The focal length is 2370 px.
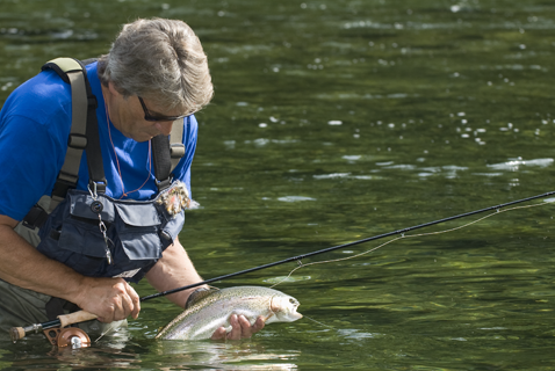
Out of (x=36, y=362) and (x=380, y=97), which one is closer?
(x=36, y=362)

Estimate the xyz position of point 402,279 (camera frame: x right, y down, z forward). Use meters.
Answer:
(0.66, 0.50, 12.55)

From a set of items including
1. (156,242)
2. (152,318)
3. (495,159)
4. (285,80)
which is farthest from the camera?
(285,80)

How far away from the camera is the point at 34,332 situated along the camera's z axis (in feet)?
30.6

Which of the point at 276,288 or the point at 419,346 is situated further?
the point at 276,288

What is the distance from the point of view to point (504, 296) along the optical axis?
11.8 m

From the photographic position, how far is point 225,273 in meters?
12.9

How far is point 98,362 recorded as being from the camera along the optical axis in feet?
31.3

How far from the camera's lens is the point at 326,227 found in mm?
14833

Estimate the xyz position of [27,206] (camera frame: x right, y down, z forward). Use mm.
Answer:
(-895, 77, 8484)

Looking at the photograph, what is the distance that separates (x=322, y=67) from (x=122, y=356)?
2028 centimetres

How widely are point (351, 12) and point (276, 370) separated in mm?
33684

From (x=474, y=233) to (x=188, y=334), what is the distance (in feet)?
16.5

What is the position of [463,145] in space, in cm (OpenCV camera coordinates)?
(157, -34, 1995)

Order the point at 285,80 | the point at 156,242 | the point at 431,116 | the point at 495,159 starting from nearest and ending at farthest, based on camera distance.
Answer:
the point at 156,242, the point at 495,159, the point at 431,116, the point at 285,80

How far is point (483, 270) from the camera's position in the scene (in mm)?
12787

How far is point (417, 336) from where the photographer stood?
1042 centimetres

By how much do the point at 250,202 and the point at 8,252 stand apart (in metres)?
7.63

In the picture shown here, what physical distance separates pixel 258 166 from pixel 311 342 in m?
8.38

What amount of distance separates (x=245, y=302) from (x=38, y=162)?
1.53 meters

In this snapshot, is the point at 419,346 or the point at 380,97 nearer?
the point at 419,346

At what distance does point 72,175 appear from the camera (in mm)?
8602

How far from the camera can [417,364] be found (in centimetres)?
951
